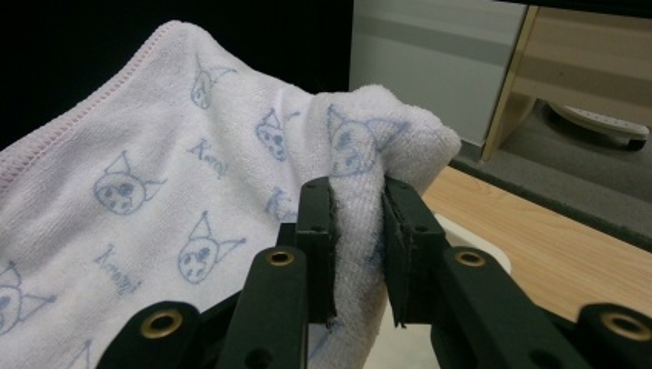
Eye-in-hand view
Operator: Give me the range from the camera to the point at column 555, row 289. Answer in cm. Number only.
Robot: 30.1
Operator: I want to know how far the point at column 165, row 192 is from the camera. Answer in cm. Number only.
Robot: 13.4
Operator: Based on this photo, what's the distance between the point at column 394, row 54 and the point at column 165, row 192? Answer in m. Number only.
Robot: 1.397
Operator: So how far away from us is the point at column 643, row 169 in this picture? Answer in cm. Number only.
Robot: 133.0
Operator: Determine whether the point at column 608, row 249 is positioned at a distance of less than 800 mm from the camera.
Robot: Yes
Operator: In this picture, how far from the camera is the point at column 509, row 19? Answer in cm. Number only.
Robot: 108.2
